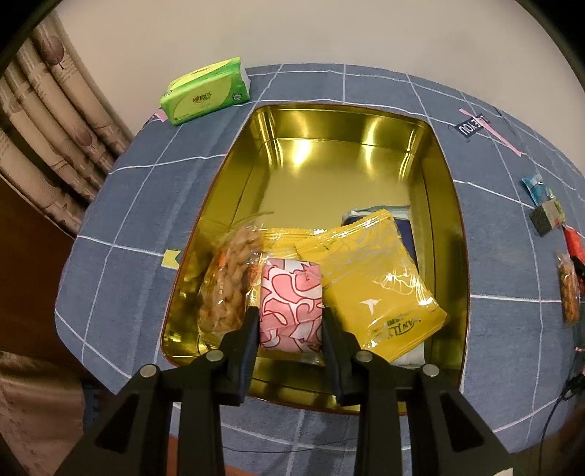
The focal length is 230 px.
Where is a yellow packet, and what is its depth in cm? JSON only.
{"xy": [377, 282], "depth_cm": 12.1}
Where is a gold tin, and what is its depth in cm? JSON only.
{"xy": [444, 172], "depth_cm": 13.7}
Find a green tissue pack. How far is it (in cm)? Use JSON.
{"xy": [207, 92], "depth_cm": 25.1}
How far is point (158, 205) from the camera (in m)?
0.221
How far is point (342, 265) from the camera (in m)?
0.133
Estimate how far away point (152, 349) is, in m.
0.156
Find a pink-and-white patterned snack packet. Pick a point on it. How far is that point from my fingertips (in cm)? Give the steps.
Where the fingertips would meet: at (288, 311), depth ~ 13.1 cm
Pink-and-white patterned snack packet: at (291, 308), depth ~ 10.5 cm
Forward = object depth - fingertip depth = 10.5 - 13.1 = -2.6 cm
Right of the fingertips ~ 0.1 cm
Down from the fingertips ~ -0.8 cm
Straight-line distance = sqrt(forward**2 + right**2 + down**2) = sqrt((-2.6)**2 + 0.1**2 + (-0.8)**2) = 2.7 cm
